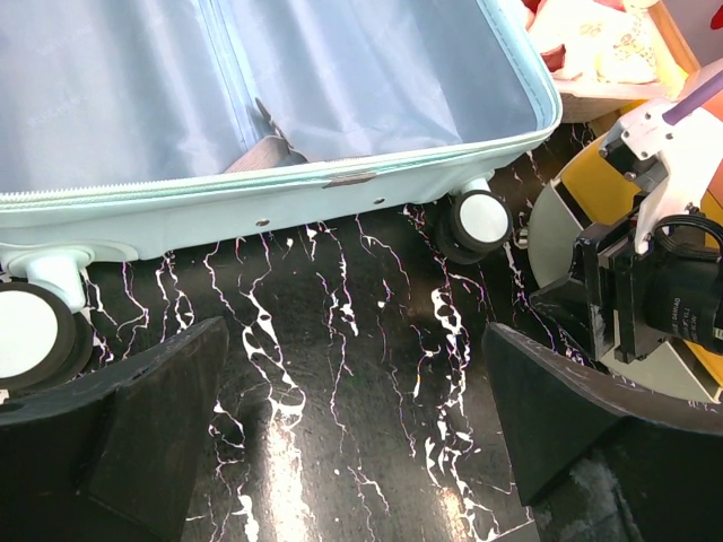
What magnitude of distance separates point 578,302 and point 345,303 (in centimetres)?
17.4

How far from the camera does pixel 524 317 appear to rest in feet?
1.387

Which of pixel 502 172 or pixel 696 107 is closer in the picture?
pixel 696 107

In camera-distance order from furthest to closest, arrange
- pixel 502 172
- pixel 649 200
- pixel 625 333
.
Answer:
pixel 502 172
pixel 625 333
pixel 649 200

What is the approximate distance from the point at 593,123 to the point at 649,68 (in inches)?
3.81

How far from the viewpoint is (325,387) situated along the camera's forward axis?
1.068ft

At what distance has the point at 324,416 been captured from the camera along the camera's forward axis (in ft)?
1.045

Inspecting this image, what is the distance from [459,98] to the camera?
1.417 feet

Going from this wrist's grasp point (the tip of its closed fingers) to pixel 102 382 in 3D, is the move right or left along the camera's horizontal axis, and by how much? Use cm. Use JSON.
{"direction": "left", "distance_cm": 5.1}

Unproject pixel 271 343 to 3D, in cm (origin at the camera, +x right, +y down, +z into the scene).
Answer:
(-6.7, 5.0, 32.2)

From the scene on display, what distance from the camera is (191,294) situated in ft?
1.022

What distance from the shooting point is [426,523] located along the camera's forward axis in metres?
0.320

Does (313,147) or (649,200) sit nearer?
(649,200)

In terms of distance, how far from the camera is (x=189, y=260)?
1.046ft

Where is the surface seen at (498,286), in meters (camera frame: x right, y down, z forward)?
(0.130, 0.011, 0.424)

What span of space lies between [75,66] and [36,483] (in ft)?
1.190

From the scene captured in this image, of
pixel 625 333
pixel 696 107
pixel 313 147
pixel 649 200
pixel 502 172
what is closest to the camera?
pixel 696 107

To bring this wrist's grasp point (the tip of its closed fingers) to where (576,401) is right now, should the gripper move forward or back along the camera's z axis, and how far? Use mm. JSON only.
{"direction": "back", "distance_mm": 61}

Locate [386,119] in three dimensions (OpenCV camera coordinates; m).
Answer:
(0.022, -0.146, 0.411)

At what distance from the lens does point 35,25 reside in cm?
32.1

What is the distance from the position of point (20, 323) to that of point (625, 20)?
56.6 cm

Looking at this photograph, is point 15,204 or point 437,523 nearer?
point 15,204

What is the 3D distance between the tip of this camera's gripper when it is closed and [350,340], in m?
0.200

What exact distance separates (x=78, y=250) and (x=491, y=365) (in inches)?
9.13

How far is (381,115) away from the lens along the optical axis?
1.343ft

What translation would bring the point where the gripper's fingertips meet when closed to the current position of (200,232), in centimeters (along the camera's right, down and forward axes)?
(-10.0, -4.6, 12.6)

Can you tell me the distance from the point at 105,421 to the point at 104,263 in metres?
0.256
